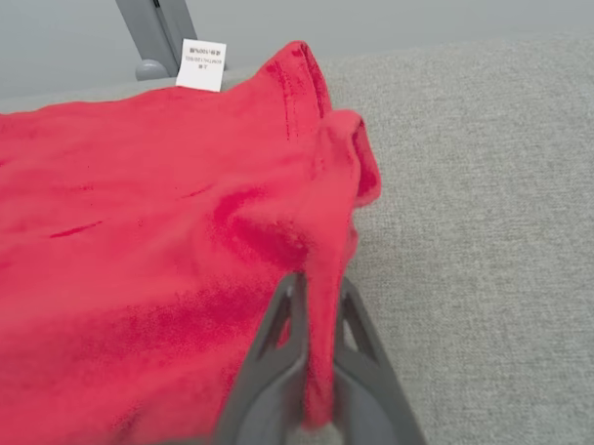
In the real scene, the spot at [184, 175] and the spot at [141, 160] are separated by 3 centimetres, point to point.
In the real scene, the spot at [46, 48] and the spot at [401, 267] are separated by 59 centimetres, point to point.
In the real scene, the spot at [417, 151] and the spot at [550, 96] are separated by 8 centimetres, point to point.
